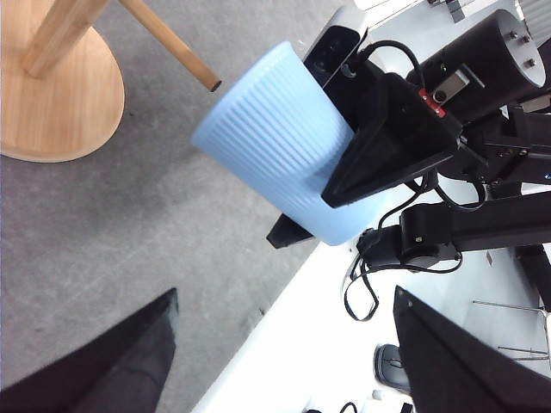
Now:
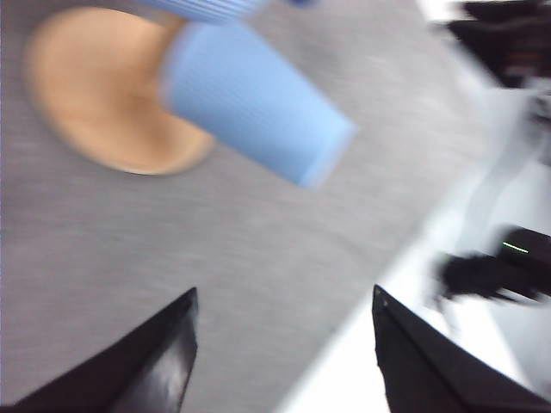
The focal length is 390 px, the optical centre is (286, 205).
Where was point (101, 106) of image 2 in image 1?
out of view
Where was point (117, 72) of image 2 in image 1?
[7, 50]
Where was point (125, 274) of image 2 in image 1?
[29, 272]
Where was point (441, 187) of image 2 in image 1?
hidden
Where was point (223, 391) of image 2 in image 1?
hidden
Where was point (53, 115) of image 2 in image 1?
out of view
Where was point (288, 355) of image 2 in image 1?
[220, 341]
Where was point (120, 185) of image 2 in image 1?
[17, 175]
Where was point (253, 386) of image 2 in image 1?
[184, 376]
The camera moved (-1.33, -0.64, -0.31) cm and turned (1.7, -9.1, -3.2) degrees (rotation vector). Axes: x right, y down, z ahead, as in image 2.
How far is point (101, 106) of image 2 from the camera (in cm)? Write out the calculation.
In image 1: out of view, so can't triangulate
Depth ≈ 33.0 cm
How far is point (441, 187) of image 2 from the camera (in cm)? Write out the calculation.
In image 1: hidden, so can't triangulate
Depth ≈ 65.6 cm
